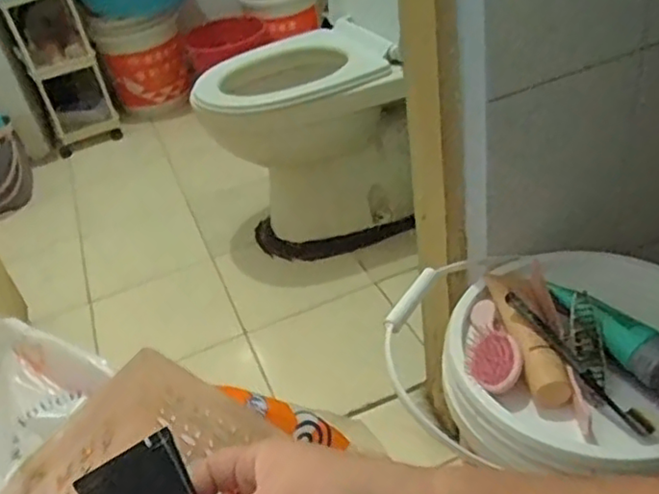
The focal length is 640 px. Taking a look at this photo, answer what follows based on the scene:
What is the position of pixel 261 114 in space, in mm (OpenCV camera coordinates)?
(-153, -296, 1428)

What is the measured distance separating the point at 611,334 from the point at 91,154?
1874 mm

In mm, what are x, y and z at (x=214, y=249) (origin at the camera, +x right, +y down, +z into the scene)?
(-302, 6, 1667)

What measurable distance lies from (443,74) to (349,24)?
932mm

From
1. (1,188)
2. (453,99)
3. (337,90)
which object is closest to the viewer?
(453,99)

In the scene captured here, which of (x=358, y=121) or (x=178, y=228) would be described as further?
(x=178, y=228)

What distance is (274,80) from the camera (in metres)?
1.41

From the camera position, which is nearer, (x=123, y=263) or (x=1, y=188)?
(x=123, y=263)

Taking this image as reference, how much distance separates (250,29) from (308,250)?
44.92 inches

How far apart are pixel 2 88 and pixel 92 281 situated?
0.85 metres

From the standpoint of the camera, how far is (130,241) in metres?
1.76

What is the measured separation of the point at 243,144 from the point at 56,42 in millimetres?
1052

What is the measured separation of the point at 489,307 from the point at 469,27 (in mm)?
310

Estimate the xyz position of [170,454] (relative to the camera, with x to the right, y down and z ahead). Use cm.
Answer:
(-8.4, 11.0, 33.9)

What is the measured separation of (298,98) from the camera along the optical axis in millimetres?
1396

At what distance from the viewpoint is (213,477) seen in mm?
348

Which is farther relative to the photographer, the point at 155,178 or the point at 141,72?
the point at 141,72

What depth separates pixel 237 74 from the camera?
1390 millimetres

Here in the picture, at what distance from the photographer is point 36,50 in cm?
208.6

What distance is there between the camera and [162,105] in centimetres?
241.2

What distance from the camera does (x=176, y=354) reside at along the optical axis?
4.391 ft

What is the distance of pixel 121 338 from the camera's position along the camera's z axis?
1.33 meters

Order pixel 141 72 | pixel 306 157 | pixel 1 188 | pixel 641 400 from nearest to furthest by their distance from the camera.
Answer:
pixel 641 400 → pixel 306 157 → pixel 1 188 → pixel 141 72
